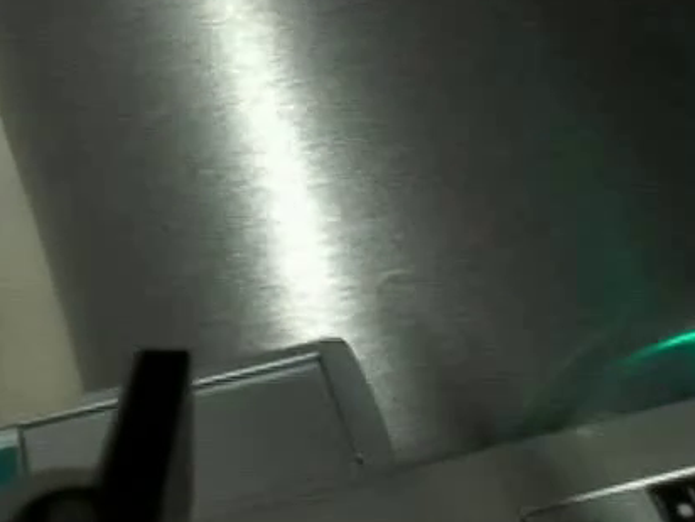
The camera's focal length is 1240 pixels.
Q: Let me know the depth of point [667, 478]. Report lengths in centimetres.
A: That's 28.5 centimetres.
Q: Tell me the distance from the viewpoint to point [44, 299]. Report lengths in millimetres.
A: I'd estimate 361 millimetres.
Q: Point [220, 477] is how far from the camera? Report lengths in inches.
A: About 11.9 inches from the camera.
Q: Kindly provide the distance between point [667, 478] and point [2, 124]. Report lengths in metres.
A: My estimate is 0.269 metres.
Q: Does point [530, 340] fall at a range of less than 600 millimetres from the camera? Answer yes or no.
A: Yes.
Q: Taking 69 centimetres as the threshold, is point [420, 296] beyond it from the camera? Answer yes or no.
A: No.
